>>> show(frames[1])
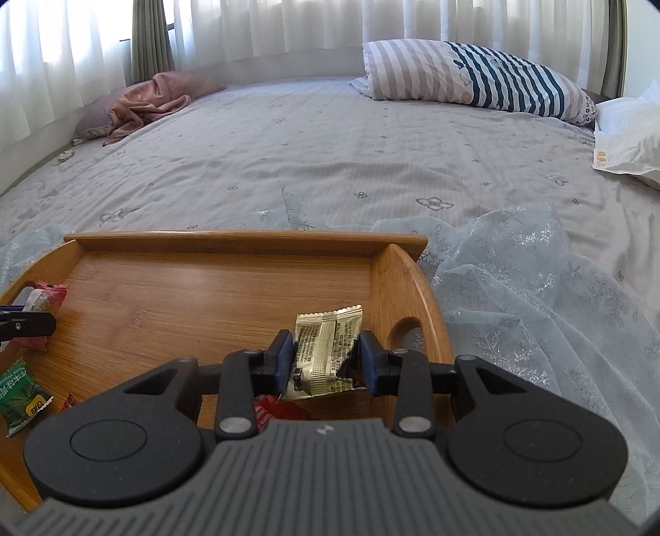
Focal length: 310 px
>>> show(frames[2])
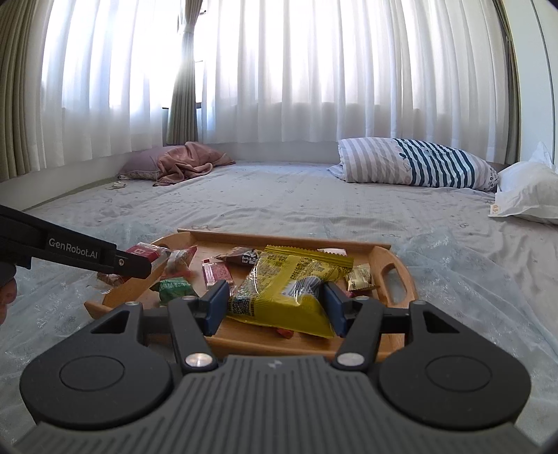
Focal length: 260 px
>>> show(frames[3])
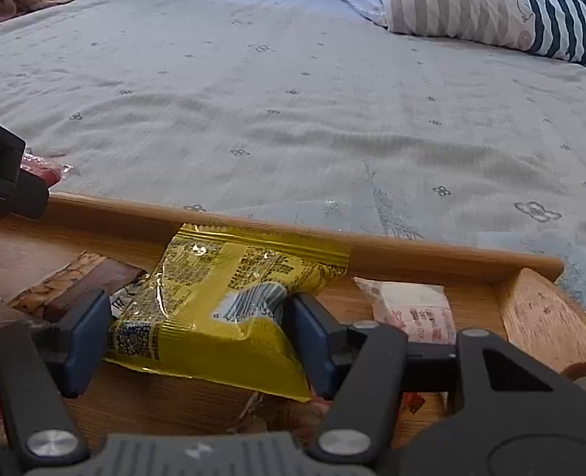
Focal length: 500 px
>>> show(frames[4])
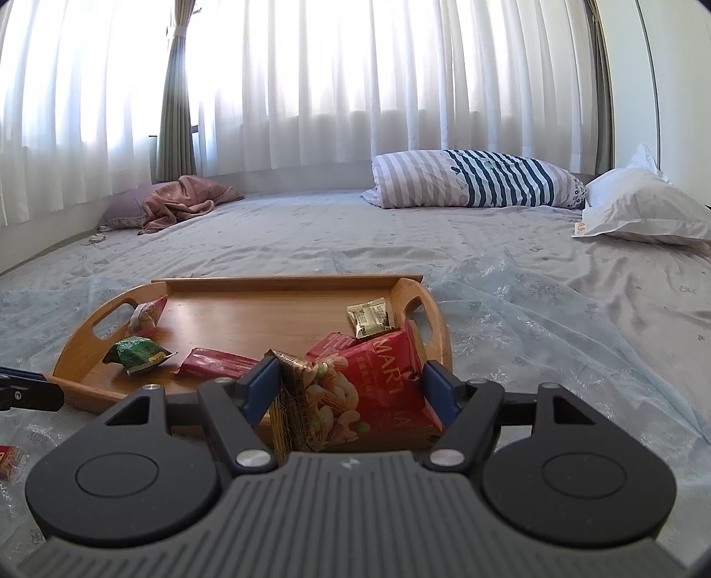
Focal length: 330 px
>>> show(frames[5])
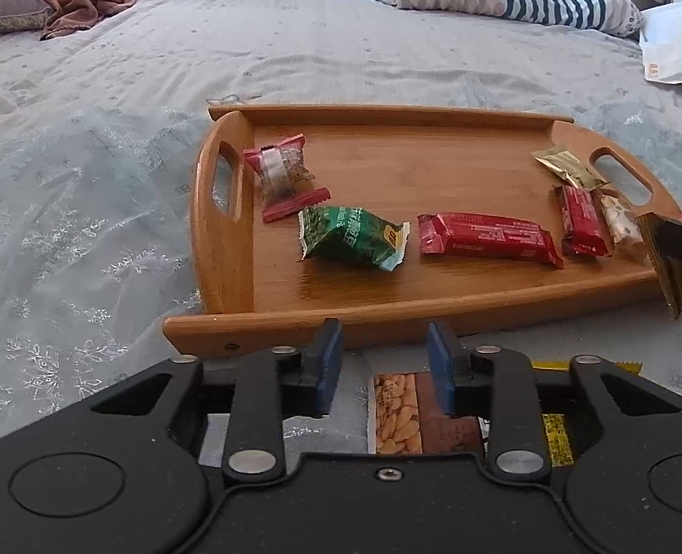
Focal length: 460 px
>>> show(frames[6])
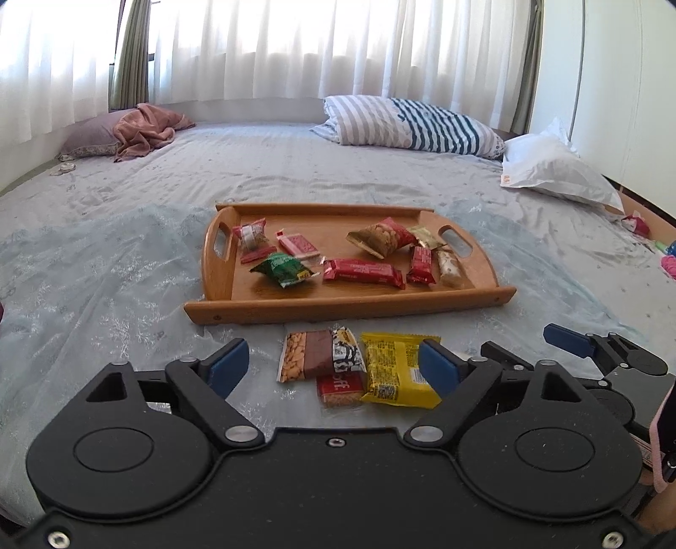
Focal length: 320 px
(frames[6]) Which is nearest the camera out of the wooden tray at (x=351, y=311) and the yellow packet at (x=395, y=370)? the yellow packet
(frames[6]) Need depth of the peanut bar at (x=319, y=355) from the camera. 9.7 inches
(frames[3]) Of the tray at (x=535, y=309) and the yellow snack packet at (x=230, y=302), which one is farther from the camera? the tray
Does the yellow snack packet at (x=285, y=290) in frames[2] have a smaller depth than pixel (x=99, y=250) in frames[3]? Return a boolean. true
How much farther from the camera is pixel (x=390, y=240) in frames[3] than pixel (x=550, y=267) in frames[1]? 2.6 inches
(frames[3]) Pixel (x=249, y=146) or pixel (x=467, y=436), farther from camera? pixel (x=249, y=146)
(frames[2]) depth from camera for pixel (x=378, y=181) 42.4 inches
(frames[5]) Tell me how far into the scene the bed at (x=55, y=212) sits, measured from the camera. 11.1 inches
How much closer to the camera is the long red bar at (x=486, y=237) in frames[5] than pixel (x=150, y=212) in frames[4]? 28.8 inches
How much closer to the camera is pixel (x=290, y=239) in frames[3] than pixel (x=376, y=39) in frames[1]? 35.7 inches
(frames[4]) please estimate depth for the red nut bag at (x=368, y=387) 5.2 inches
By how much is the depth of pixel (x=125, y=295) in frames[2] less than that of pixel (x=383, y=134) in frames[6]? 36.3 inches
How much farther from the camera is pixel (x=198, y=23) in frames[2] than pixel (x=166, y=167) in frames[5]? 45.0 inches
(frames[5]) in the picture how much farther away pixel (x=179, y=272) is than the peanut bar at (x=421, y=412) 2.6 inches
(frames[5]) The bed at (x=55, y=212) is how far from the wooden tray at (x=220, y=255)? 6.0 inches
